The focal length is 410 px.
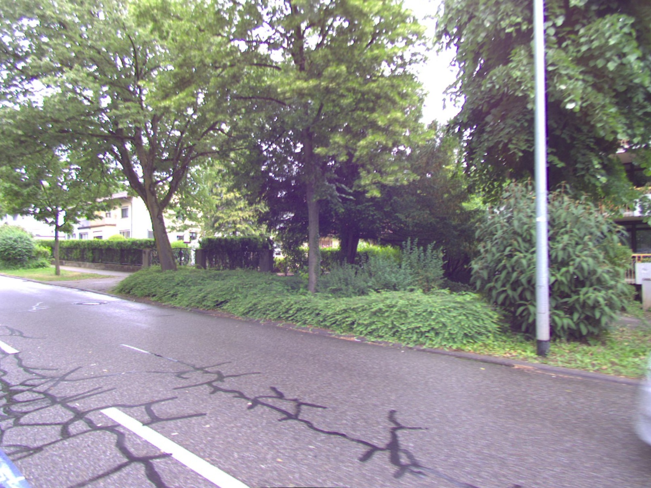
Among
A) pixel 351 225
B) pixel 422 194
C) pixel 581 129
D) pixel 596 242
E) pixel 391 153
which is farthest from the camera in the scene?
pixel 422 194

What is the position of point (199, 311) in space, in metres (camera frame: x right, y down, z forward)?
(-3.30, 1.70, 10.45)

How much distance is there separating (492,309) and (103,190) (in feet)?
58.0

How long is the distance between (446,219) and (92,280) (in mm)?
16325

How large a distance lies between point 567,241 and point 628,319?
1442 mm

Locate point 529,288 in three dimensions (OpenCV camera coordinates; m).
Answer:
(3.36, 0.72, 6.92)

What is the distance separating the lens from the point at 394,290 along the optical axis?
902 centimetres

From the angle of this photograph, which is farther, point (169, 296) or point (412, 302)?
point (169, 296)

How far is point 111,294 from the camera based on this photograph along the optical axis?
545 inches

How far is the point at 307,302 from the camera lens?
28.3 feet

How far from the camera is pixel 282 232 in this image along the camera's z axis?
16803 mm

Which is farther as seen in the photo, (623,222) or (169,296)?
(169,296)

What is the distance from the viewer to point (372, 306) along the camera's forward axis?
782 cm

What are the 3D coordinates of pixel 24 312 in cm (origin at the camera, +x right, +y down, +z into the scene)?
(-705, 156, 914)

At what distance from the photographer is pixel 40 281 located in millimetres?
18642

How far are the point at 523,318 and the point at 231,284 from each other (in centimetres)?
683

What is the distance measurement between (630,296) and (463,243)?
800 cm

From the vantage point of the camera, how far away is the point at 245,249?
56.4 ft

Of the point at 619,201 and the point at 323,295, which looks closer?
the point at 323,295

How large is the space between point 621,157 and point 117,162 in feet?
58.1

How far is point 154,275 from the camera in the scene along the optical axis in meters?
13.2

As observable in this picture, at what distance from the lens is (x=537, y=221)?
23.3 feet

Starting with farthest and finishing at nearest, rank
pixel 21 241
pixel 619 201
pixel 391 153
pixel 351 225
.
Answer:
pixel 21 241
pixel 351 225
pixel 619 201
pixel 391 153
